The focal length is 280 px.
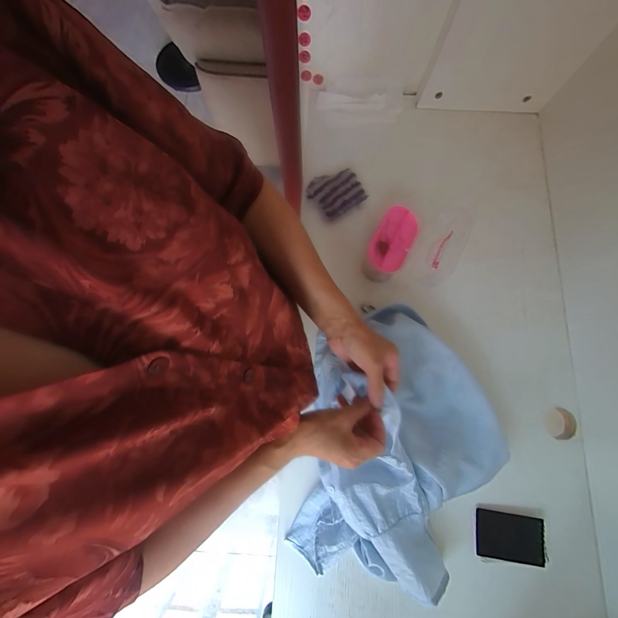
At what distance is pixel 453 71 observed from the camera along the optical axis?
1.904 feet

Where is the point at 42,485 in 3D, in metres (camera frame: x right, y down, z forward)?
(-0.131, 0.087, 0.137)

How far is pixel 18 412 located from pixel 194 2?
3.669ft

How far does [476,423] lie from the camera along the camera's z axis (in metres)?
0.461

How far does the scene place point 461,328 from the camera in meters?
0.547

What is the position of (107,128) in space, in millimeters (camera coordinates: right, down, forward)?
(-111, -99, 153)

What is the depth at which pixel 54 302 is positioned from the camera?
142mm

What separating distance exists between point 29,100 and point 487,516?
0.711 meters

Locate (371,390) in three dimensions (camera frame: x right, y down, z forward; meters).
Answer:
(0.078, 0.102, 0.349)

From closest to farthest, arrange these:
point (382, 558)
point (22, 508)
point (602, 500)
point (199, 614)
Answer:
point (22, 508), point (382, 558), point (602, 500), point (199, 614)

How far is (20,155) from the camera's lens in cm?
13.0

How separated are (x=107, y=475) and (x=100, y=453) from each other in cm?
1.8

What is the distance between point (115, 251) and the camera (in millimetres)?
156

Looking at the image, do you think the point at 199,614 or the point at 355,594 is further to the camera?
the point at 199,614

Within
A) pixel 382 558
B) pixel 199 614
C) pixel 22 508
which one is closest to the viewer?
pixel 22 508

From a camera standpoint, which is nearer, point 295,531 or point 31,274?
point 31,274

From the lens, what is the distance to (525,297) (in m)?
0.553

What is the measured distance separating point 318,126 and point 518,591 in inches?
38.77

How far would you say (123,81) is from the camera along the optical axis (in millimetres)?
169

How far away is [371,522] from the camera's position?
0.410 metres

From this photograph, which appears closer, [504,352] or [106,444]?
[106,444]

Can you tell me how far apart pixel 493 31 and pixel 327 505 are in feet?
2.987

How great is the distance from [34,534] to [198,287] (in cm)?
14.8
